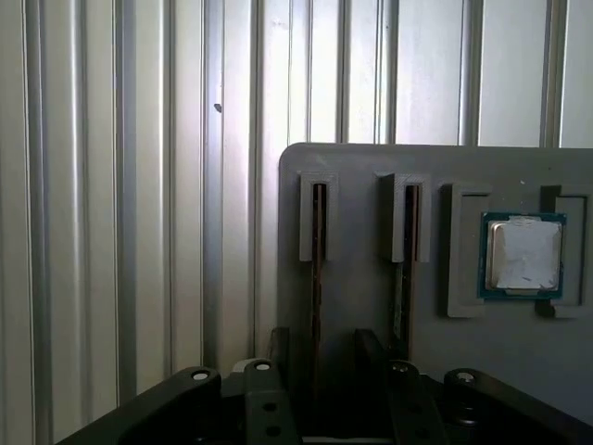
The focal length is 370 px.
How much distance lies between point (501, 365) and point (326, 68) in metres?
0.159

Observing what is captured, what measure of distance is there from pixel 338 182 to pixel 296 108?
0.041 meters

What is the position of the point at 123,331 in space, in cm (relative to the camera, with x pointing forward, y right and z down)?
(17.2, -8.2, 4.9)

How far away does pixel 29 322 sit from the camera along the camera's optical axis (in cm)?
17.1

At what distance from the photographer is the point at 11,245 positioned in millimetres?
168

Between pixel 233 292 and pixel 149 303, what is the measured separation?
40 mm

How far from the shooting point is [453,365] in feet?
0.548

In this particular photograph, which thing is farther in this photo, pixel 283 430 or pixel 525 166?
pixel 525 166

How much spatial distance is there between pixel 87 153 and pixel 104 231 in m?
0.036

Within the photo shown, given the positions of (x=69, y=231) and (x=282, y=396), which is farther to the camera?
(x=69, y=231)

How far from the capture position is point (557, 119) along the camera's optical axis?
0.169m

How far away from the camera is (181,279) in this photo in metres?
0.171

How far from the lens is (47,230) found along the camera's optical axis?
0.552 feet

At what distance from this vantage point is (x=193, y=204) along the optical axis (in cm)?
16.9

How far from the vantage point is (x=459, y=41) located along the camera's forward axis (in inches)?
6.56

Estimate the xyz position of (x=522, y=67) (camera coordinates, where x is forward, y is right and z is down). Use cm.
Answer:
(16.7, 10.4, -7.4)

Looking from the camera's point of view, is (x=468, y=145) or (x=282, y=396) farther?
(x=468, y=145)

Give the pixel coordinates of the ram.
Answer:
(319, 242)
